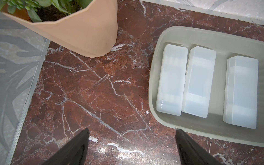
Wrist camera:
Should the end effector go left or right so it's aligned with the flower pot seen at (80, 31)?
Left!
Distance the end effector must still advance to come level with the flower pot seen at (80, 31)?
Close to 116 mm.
